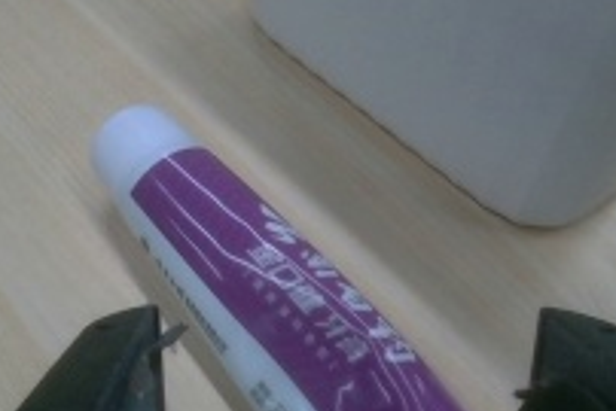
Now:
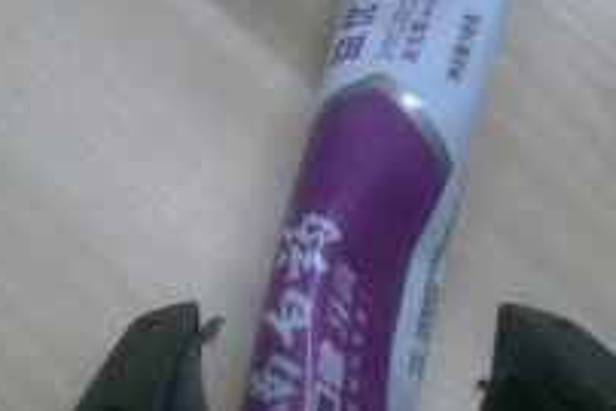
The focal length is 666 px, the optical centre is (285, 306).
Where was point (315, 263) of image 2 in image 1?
moved
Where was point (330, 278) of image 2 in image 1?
moved
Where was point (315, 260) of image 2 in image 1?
moved
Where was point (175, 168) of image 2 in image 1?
out of view
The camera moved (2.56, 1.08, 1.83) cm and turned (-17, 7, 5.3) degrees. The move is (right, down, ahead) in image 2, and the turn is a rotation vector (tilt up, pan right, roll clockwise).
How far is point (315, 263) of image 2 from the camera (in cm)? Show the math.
In image 1: it moved, so can't triangulate
Depth ≈ 11.6 cm
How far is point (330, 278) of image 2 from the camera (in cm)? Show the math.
In image 1: it moved, so can't triangulate
Depth ≈ 11.6 cm
